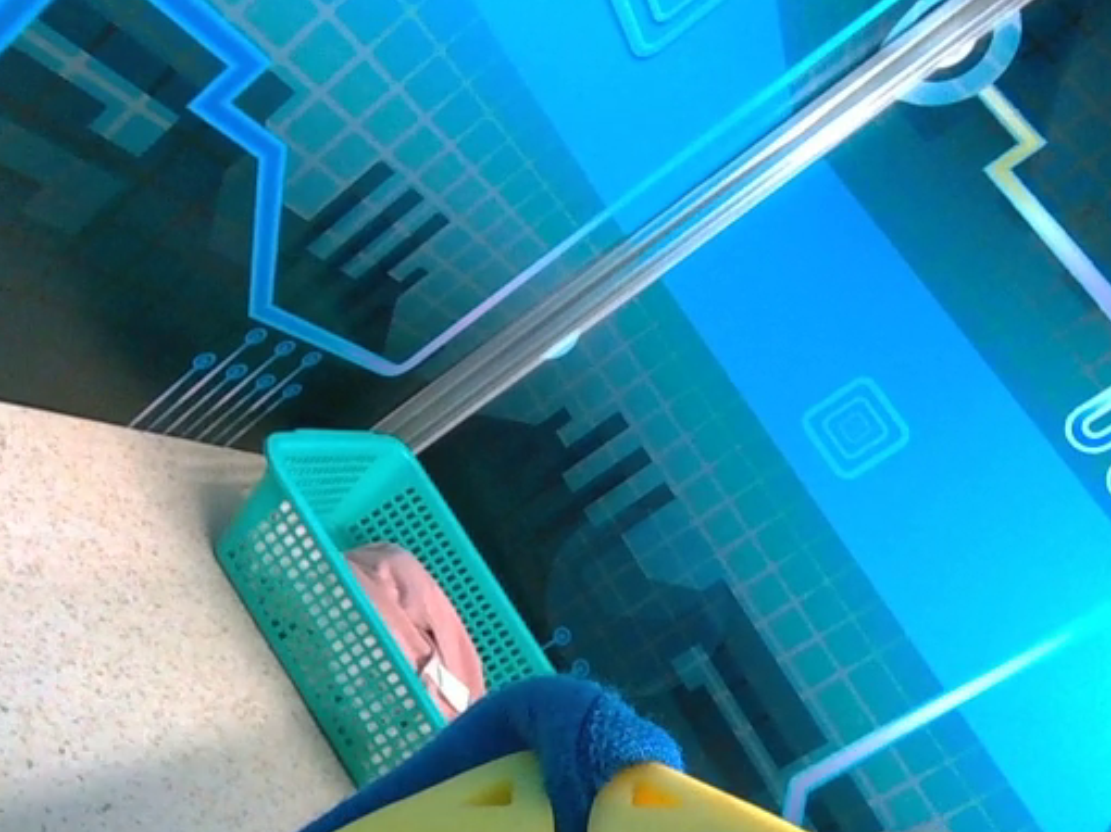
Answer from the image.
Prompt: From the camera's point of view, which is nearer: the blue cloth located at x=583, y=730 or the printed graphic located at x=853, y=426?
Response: The blue cloth

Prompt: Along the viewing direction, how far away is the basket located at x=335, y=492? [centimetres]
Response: 79.7 cm

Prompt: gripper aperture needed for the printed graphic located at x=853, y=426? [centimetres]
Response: 7.5 cm

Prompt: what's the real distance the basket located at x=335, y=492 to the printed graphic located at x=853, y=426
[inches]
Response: 19.1 in

